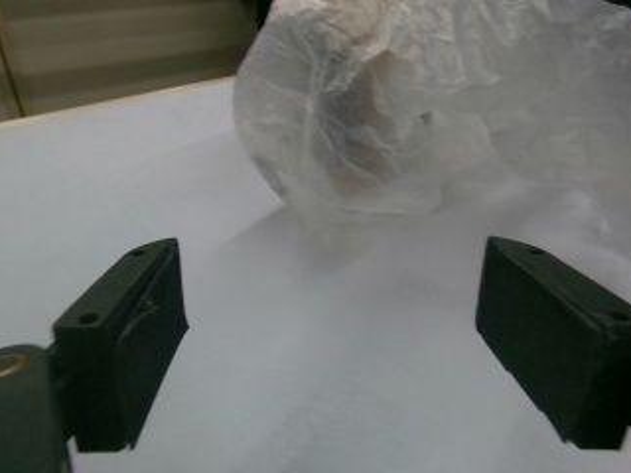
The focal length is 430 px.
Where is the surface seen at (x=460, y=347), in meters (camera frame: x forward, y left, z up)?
(0.217, -0.072, -0.055)

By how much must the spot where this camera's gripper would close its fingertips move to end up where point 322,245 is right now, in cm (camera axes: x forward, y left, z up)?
(15.8, -0.1, 0.2)

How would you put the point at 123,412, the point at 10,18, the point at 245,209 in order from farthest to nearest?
the point at 10,18 → the point at 245,209 → the point at 123,412

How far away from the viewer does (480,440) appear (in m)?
0.179

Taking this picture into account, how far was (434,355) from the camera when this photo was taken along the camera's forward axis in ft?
0.692

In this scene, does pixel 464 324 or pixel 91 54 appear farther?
pixel 91 54

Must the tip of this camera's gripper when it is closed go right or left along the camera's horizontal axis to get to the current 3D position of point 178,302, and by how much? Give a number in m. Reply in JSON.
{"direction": "left", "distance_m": 0.033}

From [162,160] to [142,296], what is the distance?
28.7 centimetres

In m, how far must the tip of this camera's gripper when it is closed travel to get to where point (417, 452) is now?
0.104

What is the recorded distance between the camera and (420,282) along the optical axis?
25.3 centimetres

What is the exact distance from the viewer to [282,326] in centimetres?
21.5

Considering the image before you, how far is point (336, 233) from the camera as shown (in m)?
0.283

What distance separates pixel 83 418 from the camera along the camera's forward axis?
0.065m

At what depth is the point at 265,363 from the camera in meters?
0.196

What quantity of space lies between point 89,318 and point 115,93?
177.1 centimetres

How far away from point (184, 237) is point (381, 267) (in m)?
0.123

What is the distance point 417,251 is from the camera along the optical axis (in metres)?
0.277

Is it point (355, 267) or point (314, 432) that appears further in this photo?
point (355, 267)

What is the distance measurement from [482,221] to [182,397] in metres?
0.234

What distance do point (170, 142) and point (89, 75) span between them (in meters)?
1.394

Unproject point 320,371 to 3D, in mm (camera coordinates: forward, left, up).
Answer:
(196, -2, -62)

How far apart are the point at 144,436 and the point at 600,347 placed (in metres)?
0.158

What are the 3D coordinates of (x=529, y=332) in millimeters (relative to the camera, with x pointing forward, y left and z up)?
(82, -40, -18)

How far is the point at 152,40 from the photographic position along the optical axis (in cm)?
161.8

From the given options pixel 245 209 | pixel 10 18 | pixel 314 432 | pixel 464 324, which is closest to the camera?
pixel 314 432

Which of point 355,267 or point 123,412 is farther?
point 355,267

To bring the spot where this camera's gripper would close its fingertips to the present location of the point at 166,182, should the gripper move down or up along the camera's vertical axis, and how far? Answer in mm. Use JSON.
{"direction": "up", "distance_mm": 48}
